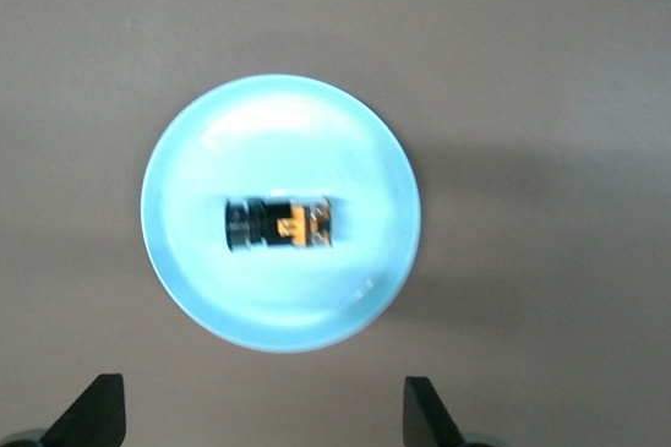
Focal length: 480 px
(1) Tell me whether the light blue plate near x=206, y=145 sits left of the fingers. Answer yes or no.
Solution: yes
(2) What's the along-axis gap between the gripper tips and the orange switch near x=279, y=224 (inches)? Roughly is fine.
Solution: approximately 5 in
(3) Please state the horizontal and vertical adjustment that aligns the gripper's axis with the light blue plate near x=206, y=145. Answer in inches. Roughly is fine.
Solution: left: 2 in; up: 4 in
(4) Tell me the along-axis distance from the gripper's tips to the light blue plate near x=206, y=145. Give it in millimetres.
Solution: approximately 164 mm
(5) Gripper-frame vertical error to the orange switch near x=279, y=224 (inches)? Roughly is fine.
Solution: up: 2 in
